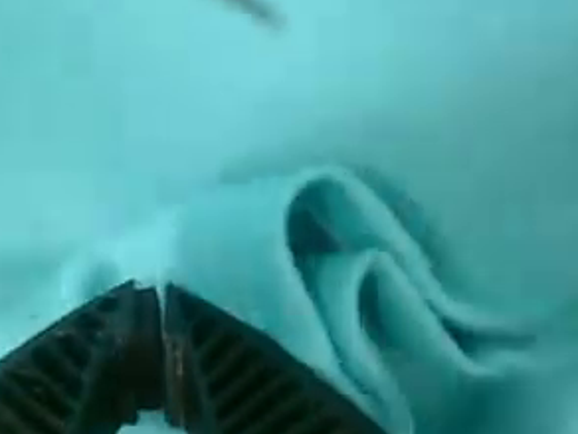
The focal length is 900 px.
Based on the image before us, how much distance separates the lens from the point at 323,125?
0.430ft

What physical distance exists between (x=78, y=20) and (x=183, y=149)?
0.081 ft

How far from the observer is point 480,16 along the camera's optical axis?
121 mm

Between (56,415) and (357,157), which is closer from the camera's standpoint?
(56,415)

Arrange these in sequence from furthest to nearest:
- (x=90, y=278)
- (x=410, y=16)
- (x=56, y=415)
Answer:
(x=90, y=278) > (x=410, y=16) > (x=56, y=415)

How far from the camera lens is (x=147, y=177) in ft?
0.453

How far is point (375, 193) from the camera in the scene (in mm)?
137

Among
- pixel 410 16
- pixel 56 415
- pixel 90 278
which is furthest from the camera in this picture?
pixel 90 278

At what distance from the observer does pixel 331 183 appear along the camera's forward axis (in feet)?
0.438

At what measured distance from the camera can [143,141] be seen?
13.5 centimetres

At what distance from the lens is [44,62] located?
0.128 m

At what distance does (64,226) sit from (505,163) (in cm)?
6.9

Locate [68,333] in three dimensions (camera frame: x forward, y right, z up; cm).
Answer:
(11.3, -2.8, -1.5)

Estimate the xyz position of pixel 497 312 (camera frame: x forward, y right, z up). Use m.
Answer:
(0.145, 0.033, -0.015)

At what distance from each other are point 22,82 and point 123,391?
48mm

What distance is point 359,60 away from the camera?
12.6cm

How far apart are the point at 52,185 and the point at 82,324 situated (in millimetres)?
31

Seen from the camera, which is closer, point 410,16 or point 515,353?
point 410,16

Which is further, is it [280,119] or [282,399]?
[280,119]

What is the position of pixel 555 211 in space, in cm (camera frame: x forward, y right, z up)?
(13.7, 3.9, 0.1)

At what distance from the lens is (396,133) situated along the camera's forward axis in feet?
0.430

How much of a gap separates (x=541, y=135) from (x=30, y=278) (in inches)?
3.30

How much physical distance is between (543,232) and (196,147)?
0.175ft
